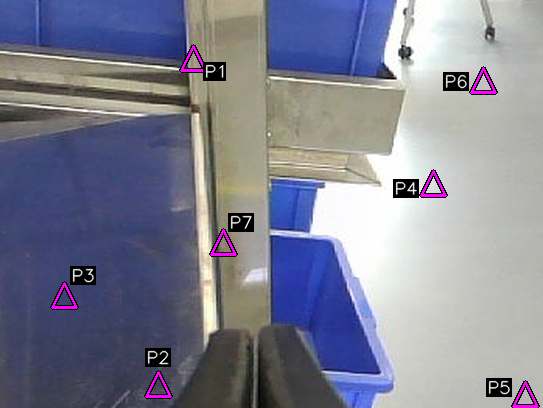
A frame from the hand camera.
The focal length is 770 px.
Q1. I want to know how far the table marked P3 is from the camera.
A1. 388 mm, roughly.

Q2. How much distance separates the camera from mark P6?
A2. The depth is 3000 mm.

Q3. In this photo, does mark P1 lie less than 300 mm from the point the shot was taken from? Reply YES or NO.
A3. NO

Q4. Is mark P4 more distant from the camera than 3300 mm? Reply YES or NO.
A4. NO

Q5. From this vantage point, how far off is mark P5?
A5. Approximately 1447 mm.

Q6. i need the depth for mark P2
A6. About 330 mm from the camera.

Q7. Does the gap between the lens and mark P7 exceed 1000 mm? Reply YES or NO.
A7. NO

